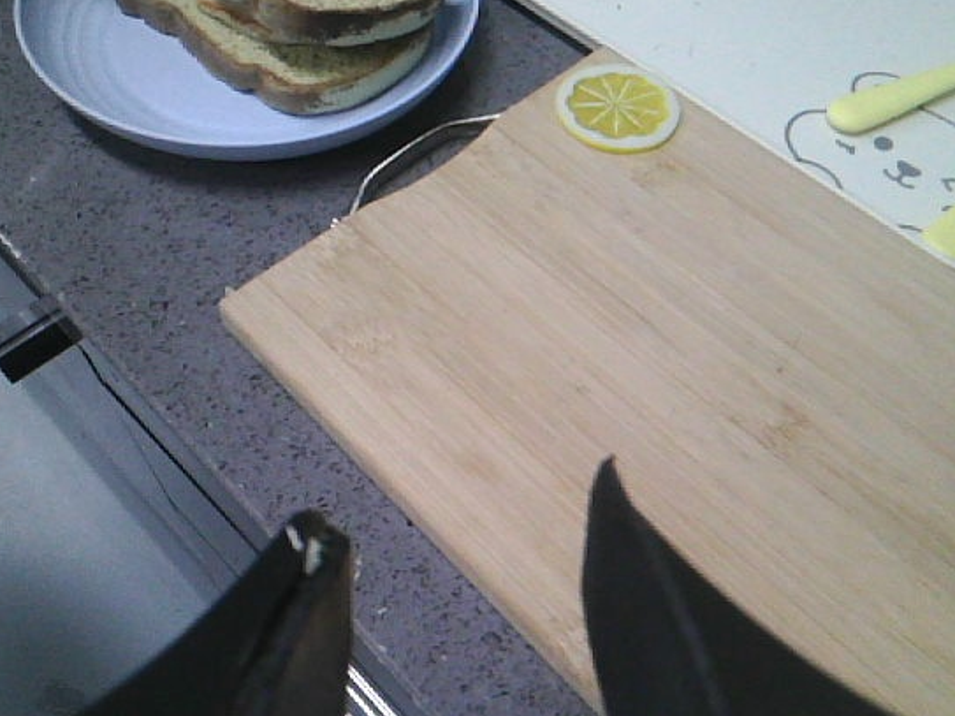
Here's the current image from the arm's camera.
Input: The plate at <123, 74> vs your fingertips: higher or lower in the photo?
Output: higher
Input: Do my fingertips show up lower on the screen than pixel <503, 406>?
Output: yes
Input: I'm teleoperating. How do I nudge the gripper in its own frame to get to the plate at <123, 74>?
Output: left: 0.164 meters, up: 0.039 meters, forward: 0.348 meters
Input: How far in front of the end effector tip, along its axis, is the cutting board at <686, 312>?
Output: 0.235 meters
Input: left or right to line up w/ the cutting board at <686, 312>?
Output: right
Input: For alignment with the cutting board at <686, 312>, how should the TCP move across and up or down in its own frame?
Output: right: 0.093 meters, down: 0.045 meters
